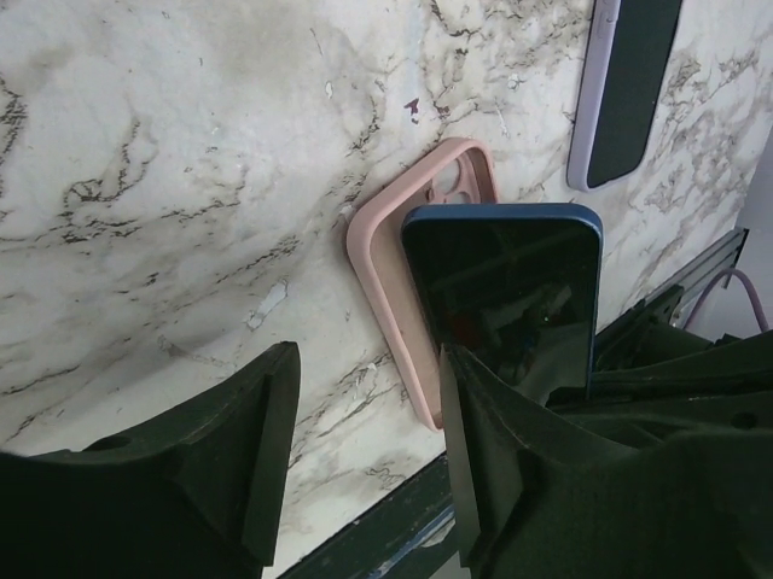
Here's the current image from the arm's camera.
Prompt: how much further does the gripper need to advance to be level with the phone located at (505, 274)
I need it in centimeters. Return JSON.
Response: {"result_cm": 3.9}

Prompt: aim check on the phone located at (505, 274), tolerance 2 centimetres
Return JSON.
Response: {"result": false}

